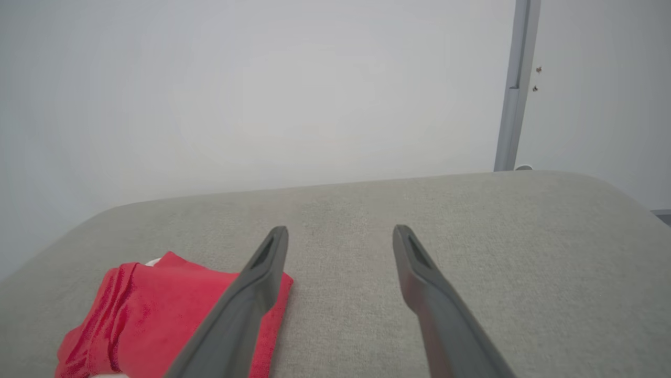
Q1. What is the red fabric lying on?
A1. A grey surface

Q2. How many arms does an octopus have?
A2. An octopus has eight arms.

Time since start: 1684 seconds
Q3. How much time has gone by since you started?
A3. It has been 1684 seconds since the start.

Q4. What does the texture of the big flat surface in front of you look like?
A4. It looks finely speckled, a bit like a woven or felt-like covering.

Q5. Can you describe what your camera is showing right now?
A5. A crumpled red piece of fabric lies on a grey, fine-textured surface in front of a pale wall, with two dark gripper fingers reaching into view from below.

Q6. In terms of distance from the camera, by what margin does the grey post at pixel [517, 89] exceed the garment at pixel [152, 309]?
A6. By about 33 cm.

